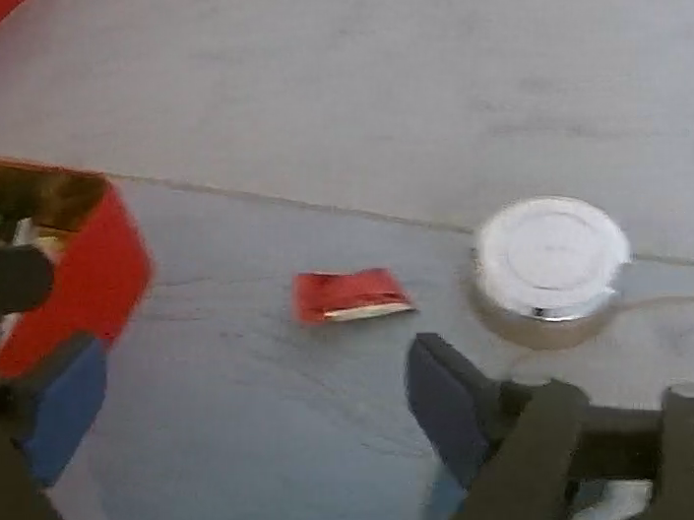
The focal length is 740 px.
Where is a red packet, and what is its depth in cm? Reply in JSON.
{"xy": [321, 296], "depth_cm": 33.9}
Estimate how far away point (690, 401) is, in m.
0.083
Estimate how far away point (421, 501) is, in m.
0.271
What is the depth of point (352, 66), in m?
0.502
